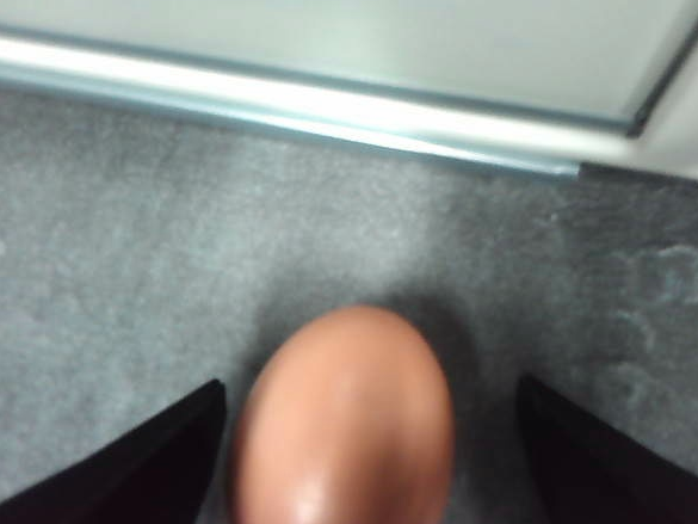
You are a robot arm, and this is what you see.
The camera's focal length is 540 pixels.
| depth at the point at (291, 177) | 5.9 inches |
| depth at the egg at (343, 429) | 3.7 inches |
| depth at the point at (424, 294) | 5.3 inches |
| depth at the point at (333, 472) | 3.6 inches |
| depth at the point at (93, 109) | 6.6 inches |
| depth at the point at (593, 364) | 4.9 inches |
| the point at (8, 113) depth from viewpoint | 6.8 inches |
